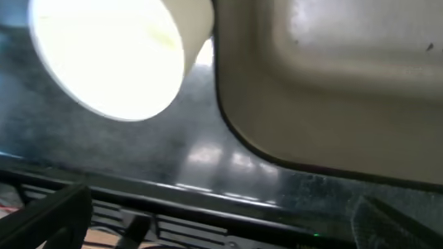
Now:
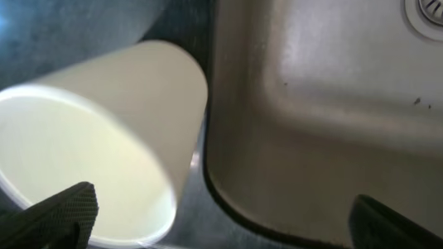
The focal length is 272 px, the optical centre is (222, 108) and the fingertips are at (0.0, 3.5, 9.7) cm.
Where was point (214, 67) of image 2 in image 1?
[219, 1]
